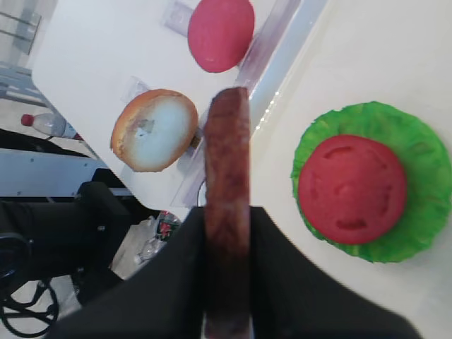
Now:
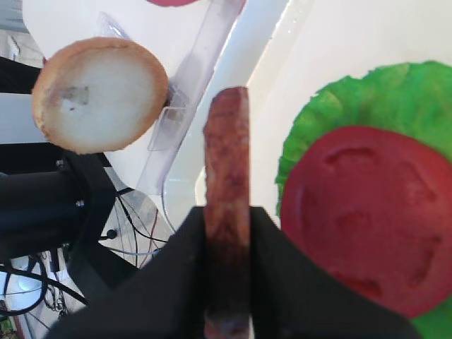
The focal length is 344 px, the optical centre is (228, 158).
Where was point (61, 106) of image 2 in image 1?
[136, 133]
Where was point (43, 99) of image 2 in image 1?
[127, 126]
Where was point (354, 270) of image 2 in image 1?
[346, 215]
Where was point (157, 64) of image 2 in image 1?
[194, 109]
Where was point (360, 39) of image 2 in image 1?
[334, 93]
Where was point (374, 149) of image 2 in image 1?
[351, 146]
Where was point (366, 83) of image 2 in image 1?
[342, 113]
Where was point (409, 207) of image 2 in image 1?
[373, 174]
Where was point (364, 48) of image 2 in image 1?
[337, 98]
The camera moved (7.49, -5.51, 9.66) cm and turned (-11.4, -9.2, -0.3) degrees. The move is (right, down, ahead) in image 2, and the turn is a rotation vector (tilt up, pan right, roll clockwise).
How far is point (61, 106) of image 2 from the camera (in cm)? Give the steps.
In image 1: (136, 133)
Lens distortion: small
With the camera's turn undone = (136, 133) rotated by (11.4, 9.2, 0.3) degrees = (192, 64)
Disparity in x = 192 - 61 = 131 px
Pixels from centre = 192 - 228 = -36 px
Depth = (focal length * move right - pixels from centre * move ahead) / disparity = (344 * 7.49 - (-36) * 9.66) / 131 = (2576.56 - (-347.76)) / 131 = 2924.32 / 131 = 22.3 cm
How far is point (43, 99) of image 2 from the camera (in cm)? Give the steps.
In image 1: (127, 126)
Lens distortion: small
With the camera's turn undone = (127, 126) rotated by (11.4, 9.2, 0.3) degrees = (183, 57)
Disparity in x = 183 - 43 = 140 px
Pixels from centre = 183 - 228 = -45 px
Depth = (focal length * move right - pixels from centre * move ahead) / disparity = (344 * 7.49 - (-45) * 9.66) / 140 = (2576.56 - (-434.7)) / 140 = 3011.26 / 140 = 21.5 cm
